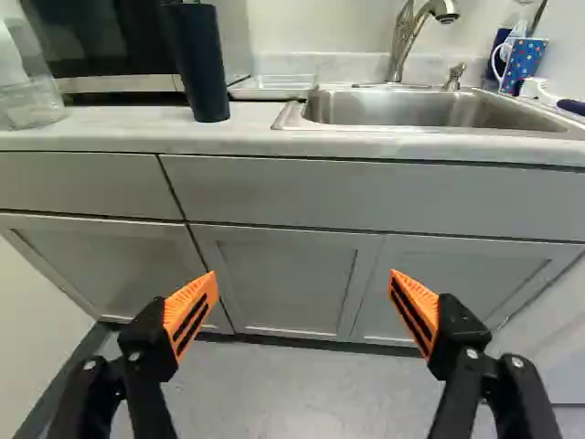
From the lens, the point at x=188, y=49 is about 14 inches away.
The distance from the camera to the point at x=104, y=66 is 19 inches.
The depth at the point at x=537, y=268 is 20 inches.
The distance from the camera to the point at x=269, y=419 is 31 inches.
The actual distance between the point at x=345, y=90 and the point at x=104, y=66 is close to 25 inches.
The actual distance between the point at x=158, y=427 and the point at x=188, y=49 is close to 18 inches.
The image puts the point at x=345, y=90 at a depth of 28 inches.
